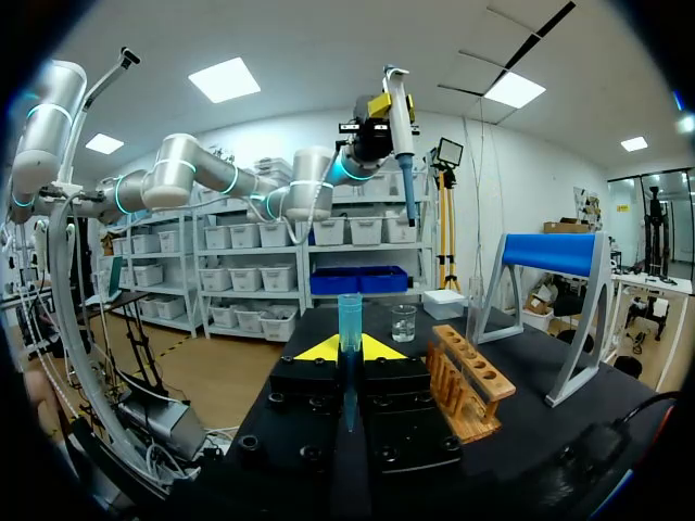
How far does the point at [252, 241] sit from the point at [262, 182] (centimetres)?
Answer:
About 145 centimetres
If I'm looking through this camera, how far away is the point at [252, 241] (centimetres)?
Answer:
About 203 centimetres
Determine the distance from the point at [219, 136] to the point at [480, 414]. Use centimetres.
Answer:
About 347 centimetres
